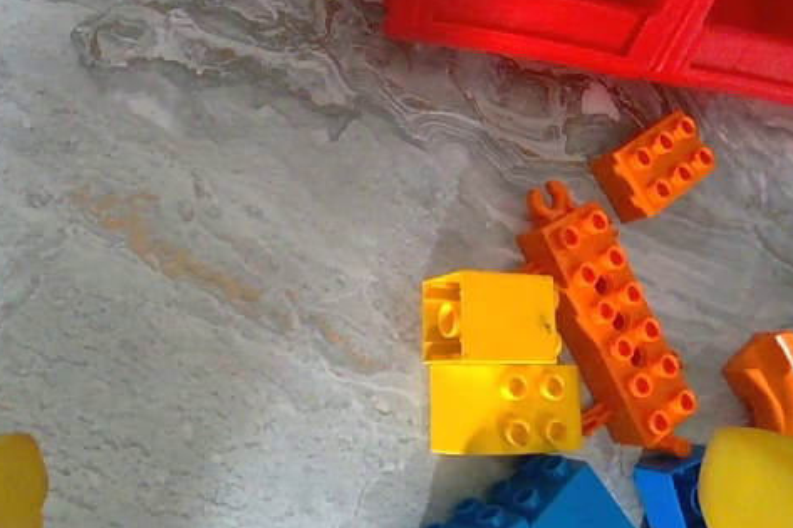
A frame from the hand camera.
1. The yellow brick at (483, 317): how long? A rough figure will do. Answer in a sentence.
The longest visible dimension of the yellow brick at (483, 317) is 48 millimetres.
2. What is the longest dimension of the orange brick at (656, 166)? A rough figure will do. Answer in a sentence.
Tip to tip, the orange brick at (656, 166) measures about 51 millimetres.
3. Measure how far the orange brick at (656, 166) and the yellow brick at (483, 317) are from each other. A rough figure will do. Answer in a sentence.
The estimated distance from the yellow brick at (483, 317) to the orange brick at (656, 166) is 120 millimetres.
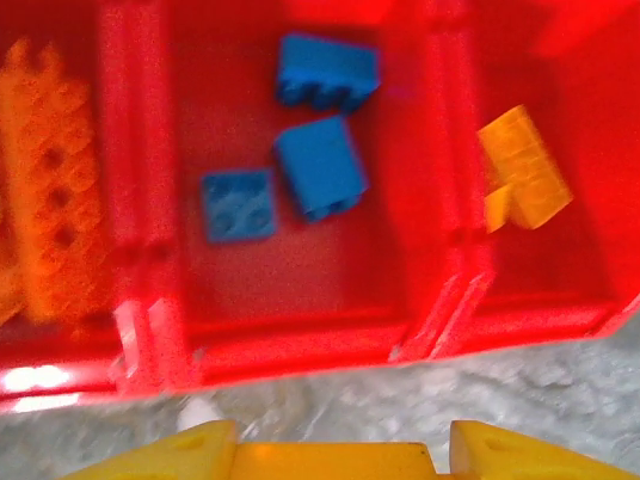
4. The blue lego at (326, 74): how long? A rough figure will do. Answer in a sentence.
The longest visible dimension of the blue lego at (326, 74) is 49 millimetres.
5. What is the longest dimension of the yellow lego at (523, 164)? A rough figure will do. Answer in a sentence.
Tip to tip, the yellow lego at (523, 164) measures about 63 millimetres.
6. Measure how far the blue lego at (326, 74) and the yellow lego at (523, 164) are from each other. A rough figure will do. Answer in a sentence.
The estimated distance from the yellow lego at (523, 164) to the blue lego at (326, 74) is 122 millimetres.
